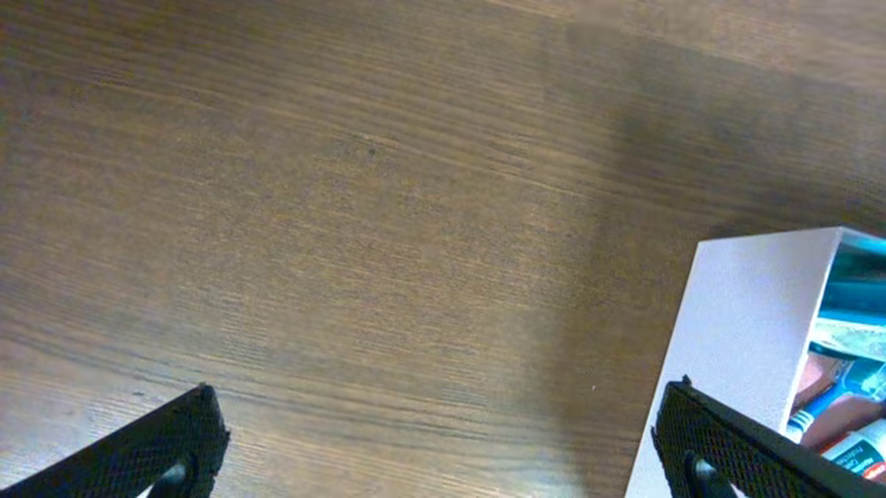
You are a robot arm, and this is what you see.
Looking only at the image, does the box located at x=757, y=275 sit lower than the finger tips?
No.
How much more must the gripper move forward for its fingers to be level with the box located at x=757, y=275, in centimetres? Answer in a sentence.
Looking down the gripper's axis, the fingertips are behind the box located at x=757, y=275 by 11.2 cm.
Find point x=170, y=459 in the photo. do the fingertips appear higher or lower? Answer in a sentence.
The fingertips are higher in the photo.
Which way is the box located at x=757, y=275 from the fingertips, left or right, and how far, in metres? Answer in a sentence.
For the fingers to line up with the box located at x=757, y=275, the hand should shift 0.148 m to the right.
